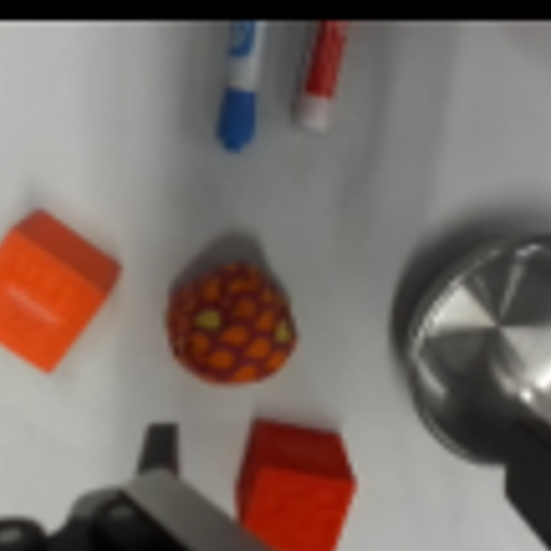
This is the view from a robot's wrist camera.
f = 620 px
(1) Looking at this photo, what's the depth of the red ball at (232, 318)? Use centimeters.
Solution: about 31.3 cm
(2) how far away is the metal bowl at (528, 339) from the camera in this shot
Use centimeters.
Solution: about 37.8 cm
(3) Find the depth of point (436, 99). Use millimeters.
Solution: about 344 mm
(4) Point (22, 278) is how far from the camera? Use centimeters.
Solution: about 29.3 cm
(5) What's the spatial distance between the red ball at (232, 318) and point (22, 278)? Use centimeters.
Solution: about 10.5 cm
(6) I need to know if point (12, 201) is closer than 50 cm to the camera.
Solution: yes
